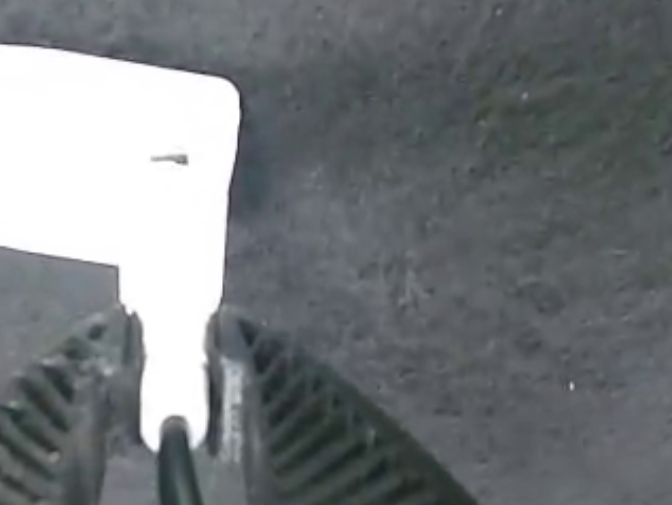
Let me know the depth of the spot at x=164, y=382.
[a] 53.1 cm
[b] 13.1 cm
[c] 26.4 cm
[b] 13.1 cm

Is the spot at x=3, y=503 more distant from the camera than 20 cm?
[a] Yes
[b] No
[b] No

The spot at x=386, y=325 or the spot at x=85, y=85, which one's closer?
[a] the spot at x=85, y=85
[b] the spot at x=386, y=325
[a] the spot at x=85, y=85

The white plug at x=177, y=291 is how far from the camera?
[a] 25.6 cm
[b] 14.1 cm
[b] 14.1 cm

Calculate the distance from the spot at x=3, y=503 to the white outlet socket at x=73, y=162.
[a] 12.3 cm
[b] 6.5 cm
[b] 6.5 cm

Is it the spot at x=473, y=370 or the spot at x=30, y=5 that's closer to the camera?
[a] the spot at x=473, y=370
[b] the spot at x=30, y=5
[b] the spot at x=30, y=5

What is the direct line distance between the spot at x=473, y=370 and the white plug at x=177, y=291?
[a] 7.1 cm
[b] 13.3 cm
[a] 7.1 cm

